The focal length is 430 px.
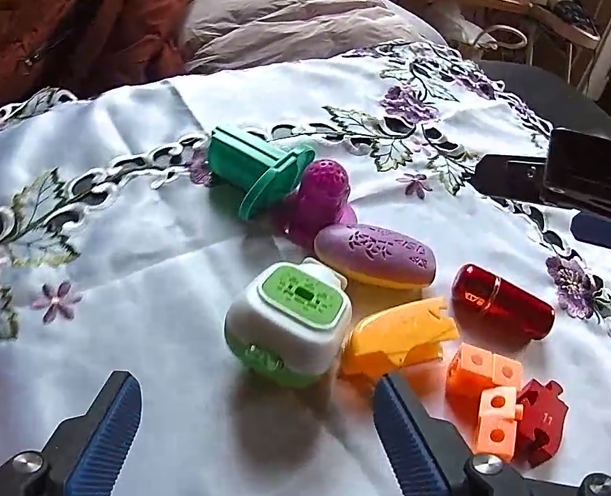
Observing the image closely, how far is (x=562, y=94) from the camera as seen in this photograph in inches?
22.57

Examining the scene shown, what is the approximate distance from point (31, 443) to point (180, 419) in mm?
75

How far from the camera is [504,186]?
168mm

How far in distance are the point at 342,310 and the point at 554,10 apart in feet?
5.738

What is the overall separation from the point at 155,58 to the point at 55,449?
0.553m

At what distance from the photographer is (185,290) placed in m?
0.229

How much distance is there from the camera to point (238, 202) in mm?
283

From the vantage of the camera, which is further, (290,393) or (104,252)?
(104,252)

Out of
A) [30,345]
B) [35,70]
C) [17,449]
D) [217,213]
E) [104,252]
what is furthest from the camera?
[35,70]

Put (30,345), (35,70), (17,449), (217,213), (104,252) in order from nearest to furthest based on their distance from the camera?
(17,449), (30,345), (104,252), (217,213), (35,70)

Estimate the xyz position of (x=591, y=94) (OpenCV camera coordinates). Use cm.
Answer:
(153.9, -81.1, 180.3)

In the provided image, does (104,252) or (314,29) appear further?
(314,29)

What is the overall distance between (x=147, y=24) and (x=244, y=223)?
41.2cm

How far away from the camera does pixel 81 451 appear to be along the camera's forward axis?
7.4cm

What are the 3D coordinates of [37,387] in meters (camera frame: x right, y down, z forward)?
(-0.130, 0.069, 0.172)

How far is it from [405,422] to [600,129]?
660mm

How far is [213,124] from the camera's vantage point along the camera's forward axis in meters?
0.333

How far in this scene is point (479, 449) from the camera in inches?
7.01

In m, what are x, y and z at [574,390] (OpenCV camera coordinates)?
(0.178, 0.089, 0.228)

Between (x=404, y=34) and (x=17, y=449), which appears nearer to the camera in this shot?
(x=17, y=449)

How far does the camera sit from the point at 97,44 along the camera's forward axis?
481 millimetres

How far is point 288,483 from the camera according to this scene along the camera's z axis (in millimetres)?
172

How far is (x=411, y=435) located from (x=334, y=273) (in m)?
0.145
